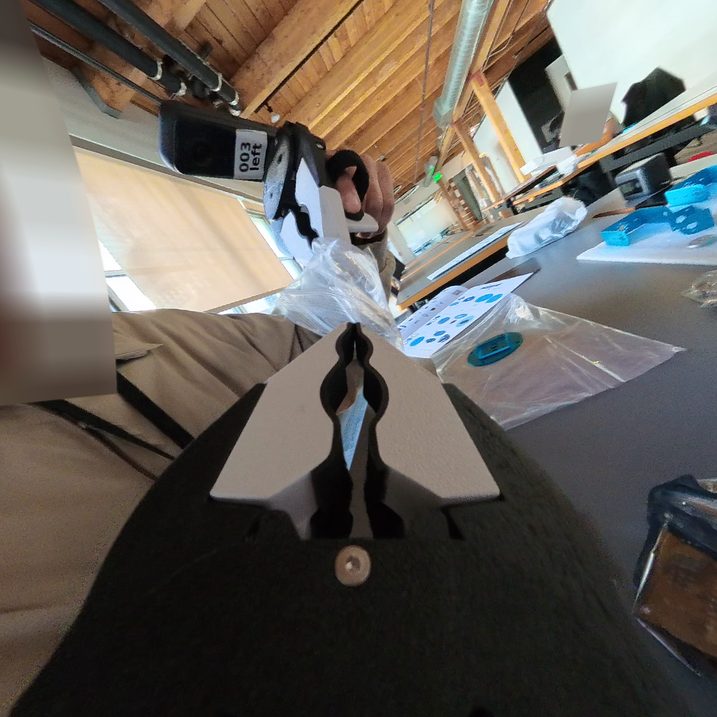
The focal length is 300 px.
Question: Of the spot at pixel <568, 402> and the spot at pixel <700, 680>, which has the smaller depth?
Answer: the spot at pixel <700, 680>

Question: What's the camera's distance to the spot at pixel <699, 68>?
Answer: approximately 371.6 cm

Question: What's the spatial distance between the spot at pixel <334, 210> and the spot at pixel <449, 443>?
Answer: approximately 18.2 cm

Question: The spot at pixel <6, 712> and the spot at pixel <449, 443>: which one is nearer to the camera?
Answer: the spot at pixel <449, 443>

